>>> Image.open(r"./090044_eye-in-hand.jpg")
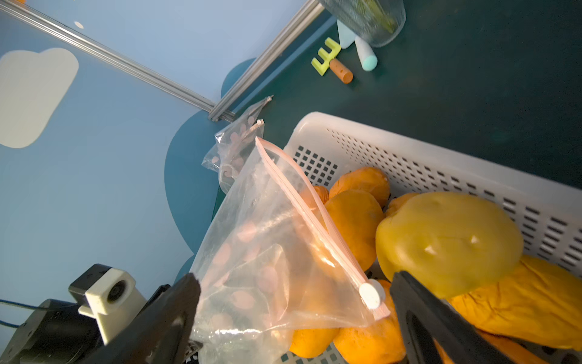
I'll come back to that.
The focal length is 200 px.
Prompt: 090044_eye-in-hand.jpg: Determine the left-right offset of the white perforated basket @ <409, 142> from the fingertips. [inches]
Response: Right: 3.9 in

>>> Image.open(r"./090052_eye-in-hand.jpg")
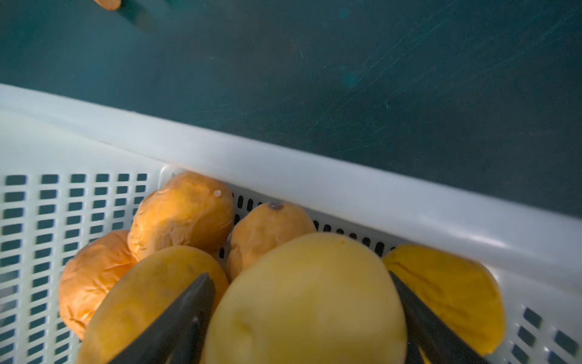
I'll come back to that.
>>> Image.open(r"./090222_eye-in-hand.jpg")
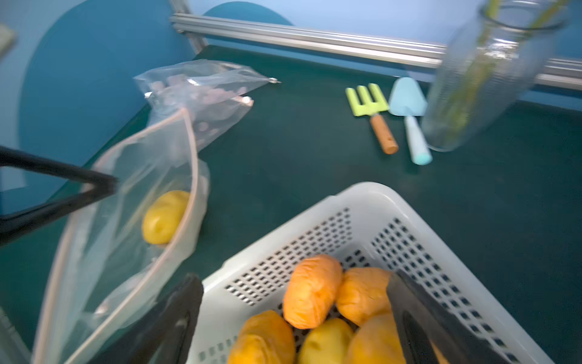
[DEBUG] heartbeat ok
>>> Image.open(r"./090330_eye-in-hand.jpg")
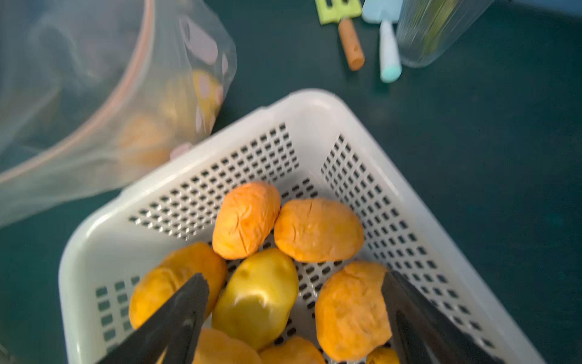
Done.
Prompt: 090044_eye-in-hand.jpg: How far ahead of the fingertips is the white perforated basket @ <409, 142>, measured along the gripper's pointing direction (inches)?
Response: Approx. 4.2 in

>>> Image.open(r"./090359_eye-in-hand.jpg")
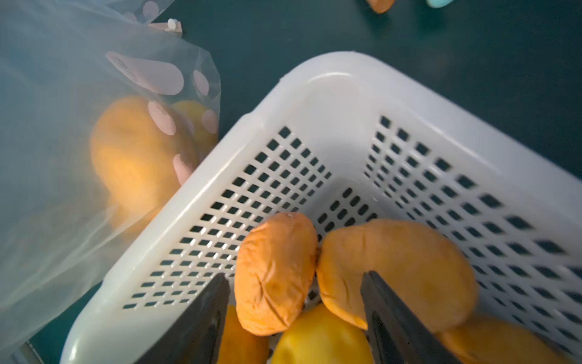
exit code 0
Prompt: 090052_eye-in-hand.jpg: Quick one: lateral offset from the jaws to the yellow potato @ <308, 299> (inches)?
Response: Right: 0.2 in

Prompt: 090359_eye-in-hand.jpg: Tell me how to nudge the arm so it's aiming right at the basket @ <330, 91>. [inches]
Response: Right: 0.8 in, up: 2.9 in

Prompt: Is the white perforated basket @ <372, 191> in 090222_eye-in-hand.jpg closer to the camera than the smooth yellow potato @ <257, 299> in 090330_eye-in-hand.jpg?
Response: Nope

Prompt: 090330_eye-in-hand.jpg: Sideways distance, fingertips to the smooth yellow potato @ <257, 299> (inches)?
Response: Left: 1.3 in

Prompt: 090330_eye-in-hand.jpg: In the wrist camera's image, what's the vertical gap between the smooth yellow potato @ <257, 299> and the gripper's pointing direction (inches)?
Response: Down: 3.8 in

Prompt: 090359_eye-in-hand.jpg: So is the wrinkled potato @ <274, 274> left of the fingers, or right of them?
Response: Left

